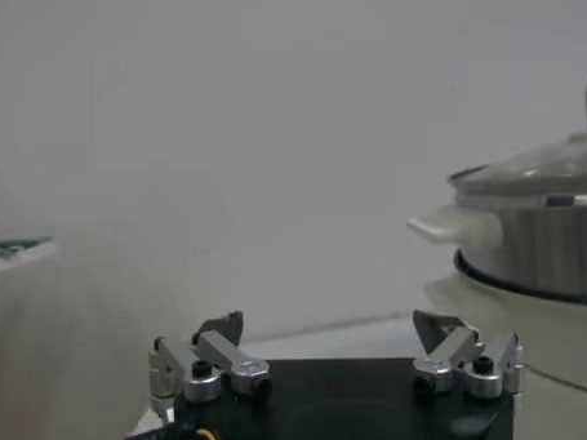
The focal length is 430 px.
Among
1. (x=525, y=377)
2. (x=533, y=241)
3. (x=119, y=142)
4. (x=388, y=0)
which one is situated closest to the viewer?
(x=533, y=241)

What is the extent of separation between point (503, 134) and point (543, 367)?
0.432 meters

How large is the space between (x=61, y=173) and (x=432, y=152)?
0.562m

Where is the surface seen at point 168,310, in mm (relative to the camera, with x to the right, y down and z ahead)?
(-197, 142, 674)

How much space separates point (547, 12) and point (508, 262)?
0.497 m

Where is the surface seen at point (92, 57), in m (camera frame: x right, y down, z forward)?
(-0.294, -0.237, 0.624)

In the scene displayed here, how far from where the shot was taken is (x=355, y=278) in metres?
0.651

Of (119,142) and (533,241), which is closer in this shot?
(533,241)

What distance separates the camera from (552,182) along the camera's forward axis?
0.229 metres

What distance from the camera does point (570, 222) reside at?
0.226 m

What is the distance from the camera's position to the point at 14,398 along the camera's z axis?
2.316ft

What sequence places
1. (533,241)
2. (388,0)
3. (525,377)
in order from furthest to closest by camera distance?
(388,0) → (525,377) → (533,241)

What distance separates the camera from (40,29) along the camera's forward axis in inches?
24.42

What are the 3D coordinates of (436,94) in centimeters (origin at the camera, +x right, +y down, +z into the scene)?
(20.8, -18.1, 60.5)

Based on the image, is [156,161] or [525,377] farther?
[156,161]

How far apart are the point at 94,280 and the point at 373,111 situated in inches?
19.77

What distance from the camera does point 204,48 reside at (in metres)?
0.613

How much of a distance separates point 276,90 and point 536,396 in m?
0.496

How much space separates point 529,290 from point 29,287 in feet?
2.332

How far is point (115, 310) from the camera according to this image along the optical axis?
26.74 inches

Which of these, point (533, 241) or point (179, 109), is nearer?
point (533, 241)

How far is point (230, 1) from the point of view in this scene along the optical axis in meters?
0.600

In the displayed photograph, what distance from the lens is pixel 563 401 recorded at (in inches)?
10.17
